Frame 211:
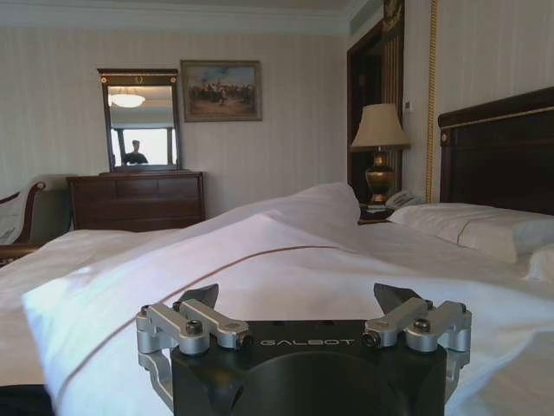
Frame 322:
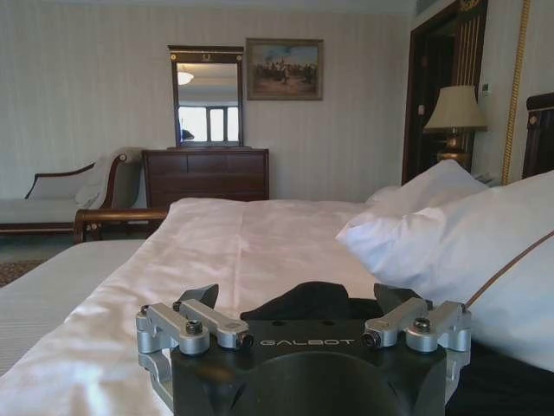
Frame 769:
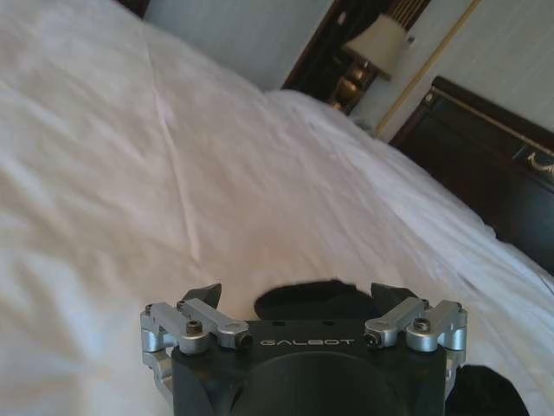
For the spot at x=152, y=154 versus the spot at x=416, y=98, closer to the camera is the spot at x=152, y=154.
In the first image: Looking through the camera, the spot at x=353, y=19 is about 11 feet away.
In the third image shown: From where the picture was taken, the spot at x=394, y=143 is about 8 feet away.
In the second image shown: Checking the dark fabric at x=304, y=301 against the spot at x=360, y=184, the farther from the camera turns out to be the spot at x=360, y=184.
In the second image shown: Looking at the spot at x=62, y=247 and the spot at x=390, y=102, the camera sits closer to the spot at x=62, y=247.
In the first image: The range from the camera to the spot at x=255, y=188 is 12 feet.
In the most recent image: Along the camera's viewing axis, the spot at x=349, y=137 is 4 feet out.
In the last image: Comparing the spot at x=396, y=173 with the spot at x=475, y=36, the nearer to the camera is the spot at x=396, y=173.
